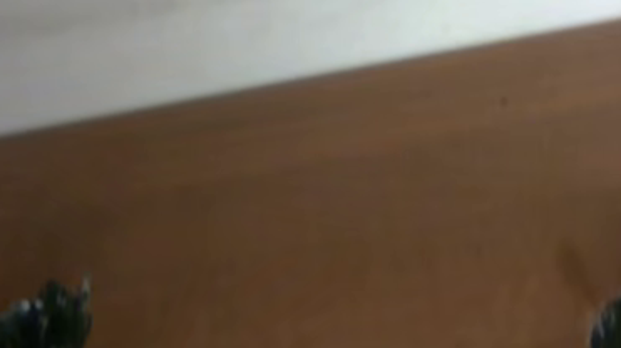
Operator: So how far is pixel (226, 46) from pixel (469, 159) in meters? No need to be exact. Number only.
Robot: 0.31
Operator: Pick the nearer of pixel (183, 5) and pixel (566, 211).
Robot: pixel (566, 211)
Operator: How long would a straight line from pixel (183, 5) to pixel (608, 111) be in meters? No need to be exact. Number only.
Robot: 0.46
Operator: camera to pixel (571, 223) distance pls
Answer in meters. No need to be exact. Number only.
Robot: 0.42
Operator: Give the depth of pixel (226, 46) relative to the camera. Answer in meters. No need to be exact. Number only.
Robot: 0.63
Operator: What is the distance between the camera and pixel (608, 111) in meters? No need to be exact. Number only.
Robot: 0.50
Operator: How far apart, point to point, are pixel (290, 280) and pixel (566, 211) in meters? No need to be exact. Number only.
Robot: 0.23
